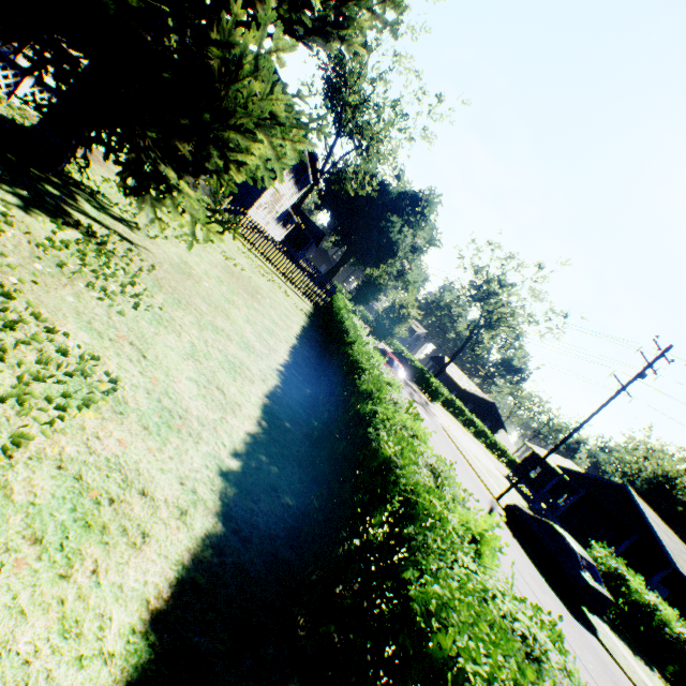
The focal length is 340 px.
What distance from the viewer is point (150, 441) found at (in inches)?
140

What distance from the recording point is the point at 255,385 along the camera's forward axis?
6602mm

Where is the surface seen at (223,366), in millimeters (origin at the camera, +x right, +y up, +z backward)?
(-2159, -416, -6195)

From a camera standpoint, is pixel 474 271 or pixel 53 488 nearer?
pixel 53 488

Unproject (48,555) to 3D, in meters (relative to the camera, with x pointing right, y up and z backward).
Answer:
(-1.87, -1.35, -2.18)

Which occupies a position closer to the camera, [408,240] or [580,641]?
[580,641]

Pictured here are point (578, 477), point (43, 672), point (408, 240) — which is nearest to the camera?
point (43, 672)

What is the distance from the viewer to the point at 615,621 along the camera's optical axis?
16969 mm

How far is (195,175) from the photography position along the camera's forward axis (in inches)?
300

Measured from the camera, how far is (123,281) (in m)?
5.70

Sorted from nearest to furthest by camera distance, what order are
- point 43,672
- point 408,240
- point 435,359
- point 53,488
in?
point 43,672 → point 53,488 → point 408,240 → point 435,359

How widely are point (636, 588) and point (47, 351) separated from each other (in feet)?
79.7

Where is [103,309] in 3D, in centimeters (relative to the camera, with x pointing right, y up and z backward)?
(-330, 47, -473)

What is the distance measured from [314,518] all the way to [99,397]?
102 inches

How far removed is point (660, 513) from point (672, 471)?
6.71 metres

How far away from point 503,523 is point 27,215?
18.4 metres

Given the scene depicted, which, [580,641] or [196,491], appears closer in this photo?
[196,491]

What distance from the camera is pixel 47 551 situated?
219 centimetres

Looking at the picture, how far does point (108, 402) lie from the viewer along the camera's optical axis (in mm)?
3486

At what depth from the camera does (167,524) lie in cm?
297

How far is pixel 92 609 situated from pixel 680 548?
3663 cm

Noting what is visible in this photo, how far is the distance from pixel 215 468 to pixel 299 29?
963 cm

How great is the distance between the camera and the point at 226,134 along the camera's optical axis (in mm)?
6535
